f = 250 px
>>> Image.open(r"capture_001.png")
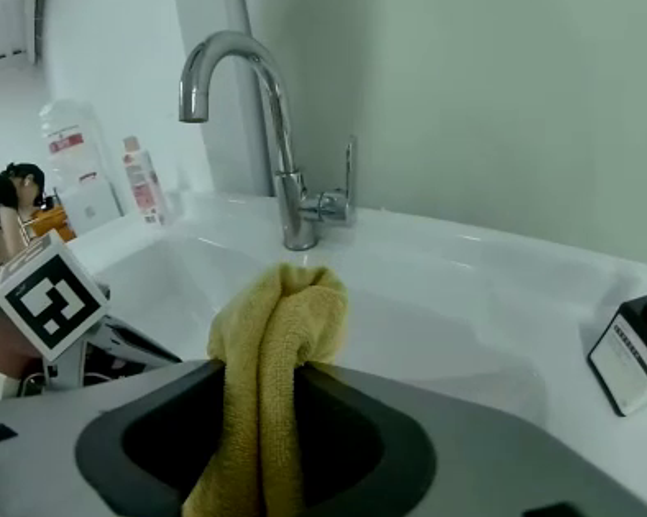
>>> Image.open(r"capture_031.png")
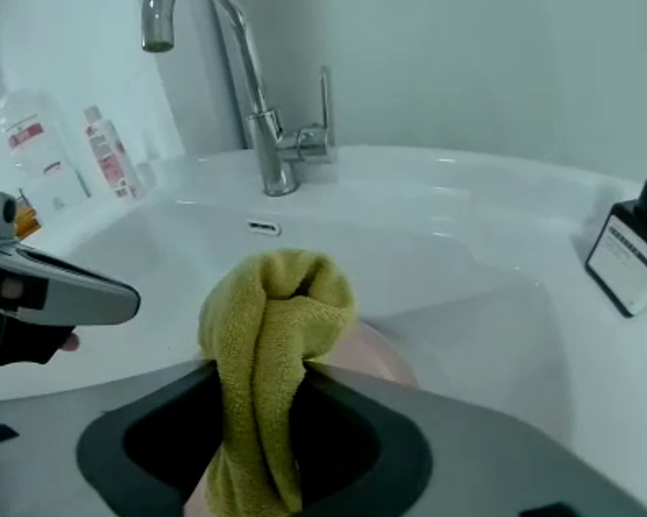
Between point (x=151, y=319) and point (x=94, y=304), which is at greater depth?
Point (x=151, y=319)
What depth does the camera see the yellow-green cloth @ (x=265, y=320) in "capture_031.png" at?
Approximately 9.5 centimeters
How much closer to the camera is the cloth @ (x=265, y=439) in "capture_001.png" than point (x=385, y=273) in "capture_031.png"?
17.2 centimeters
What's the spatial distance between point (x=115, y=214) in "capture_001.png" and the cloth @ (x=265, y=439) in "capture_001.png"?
Approximately 150.4 centimeters
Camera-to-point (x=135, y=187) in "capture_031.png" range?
Approximately 40.3 centimeters
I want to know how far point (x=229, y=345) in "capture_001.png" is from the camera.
Approximately 9.1 centimeters
